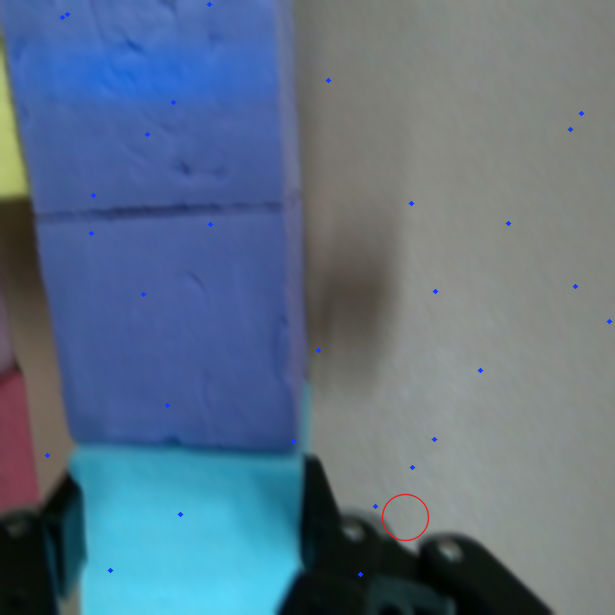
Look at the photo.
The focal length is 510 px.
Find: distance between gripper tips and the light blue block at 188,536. It's 0.030 meters.
